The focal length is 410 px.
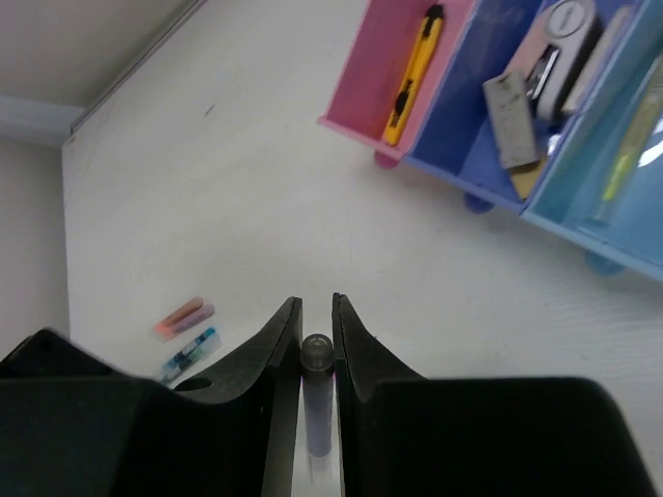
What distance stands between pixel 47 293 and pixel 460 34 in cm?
85.2

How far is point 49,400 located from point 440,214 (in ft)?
0.942

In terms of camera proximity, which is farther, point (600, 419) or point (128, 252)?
point (128, 252)

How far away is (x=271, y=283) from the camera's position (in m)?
0.407

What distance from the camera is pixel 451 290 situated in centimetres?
29.3

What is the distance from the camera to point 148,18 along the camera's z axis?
1.858ft

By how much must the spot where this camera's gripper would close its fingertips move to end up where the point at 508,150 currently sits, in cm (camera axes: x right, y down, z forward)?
(10.9, -7.9, 9.3)

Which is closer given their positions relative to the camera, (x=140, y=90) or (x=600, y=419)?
(x=600, y=419)

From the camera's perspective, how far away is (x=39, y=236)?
2.587 ft

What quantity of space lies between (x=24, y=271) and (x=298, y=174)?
663mm

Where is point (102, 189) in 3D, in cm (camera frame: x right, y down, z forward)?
(-37.8, -10.1, 66.3)

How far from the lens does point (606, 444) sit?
1.19 inches

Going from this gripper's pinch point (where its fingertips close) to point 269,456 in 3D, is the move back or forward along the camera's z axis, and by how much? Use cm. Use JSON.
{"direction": "back", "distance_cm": 7.9}

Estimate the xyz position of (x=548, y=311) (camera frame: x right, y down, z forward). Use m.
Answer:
(0.134, 0.037, 0.253)

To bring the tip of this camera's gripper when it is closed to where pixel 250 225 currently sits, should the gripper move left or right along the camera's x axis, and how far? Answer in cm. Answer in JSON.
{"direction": "left", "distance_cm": 8.2}

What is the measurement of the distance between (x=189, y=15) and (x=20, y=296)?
0.590 meters

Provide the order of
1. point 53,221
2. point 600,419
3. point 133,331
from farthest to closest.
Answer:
point 53,221 → point 133,331 → point 600,419

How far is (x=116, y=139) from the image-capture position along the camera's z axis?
638 millimetres

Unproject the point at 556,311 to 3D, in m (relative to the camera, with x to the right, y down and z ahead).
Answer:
(0.137, 0.037, 0.250)

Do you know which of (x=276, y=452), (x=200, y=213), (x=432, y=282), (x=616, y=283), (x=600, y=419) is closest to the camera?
(x=600, y=419)

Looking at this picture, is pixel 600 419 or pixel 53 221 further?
pixel 53 221

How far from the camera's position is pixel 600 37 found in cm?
21.9

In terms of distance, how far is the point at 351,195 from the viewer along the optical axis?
1.145ft

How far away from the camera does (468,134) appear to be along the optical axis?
27.0 centimetres

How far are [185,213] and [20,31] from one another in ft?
1.212

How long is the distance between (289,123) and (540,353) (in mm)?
293

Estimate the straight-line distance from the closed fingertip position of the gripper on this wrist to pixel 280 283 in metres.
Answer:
0.255
